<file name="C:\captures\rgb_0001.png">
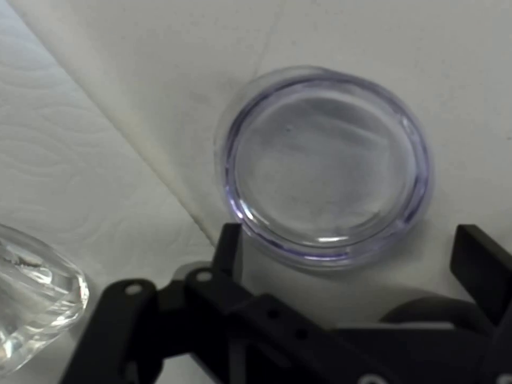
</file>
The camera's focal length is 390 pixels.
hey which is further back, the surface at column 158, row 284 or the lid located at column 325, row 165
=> the surface at column 158, row 284
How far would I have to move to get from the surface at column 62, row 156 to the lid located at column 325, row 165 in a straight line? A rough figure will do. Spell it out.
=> ten centimetres
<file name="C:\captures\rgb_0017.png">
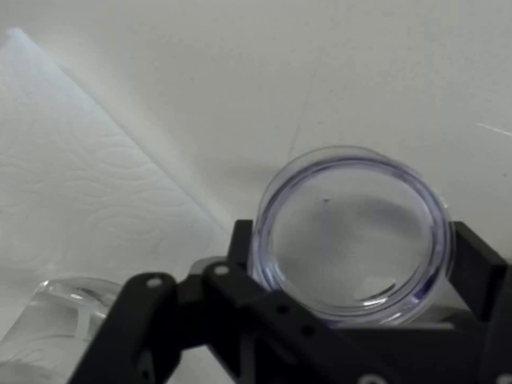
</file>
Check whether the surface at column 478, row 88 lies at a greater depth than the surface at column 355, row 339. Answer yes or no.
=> yes
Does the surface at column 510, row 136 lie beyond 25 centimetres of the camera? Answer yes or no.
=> no
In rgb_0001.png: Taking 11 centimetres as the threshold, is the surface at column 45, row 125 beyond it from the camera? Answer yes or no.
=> yes
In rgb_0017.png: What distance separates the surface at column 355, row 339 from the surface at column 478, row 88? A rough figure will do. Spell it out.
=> fourteen centimetres
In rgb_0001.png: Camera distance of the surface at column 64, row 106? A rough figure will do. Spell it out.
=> fifteen centimetres
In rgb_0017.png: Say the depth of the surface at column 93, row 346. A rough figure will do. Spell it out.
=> nine centimetres
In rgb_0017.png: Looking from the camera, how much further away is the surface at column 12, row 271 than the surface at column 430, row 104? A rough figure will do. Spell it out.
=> five centimetres
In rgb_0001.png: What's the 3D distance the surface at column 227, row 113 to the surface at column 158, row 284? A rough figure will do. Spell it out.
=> nine centimetres
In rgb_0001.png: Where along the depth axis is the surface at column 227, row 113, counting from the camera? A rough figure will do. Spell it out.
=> fifteen centimetres
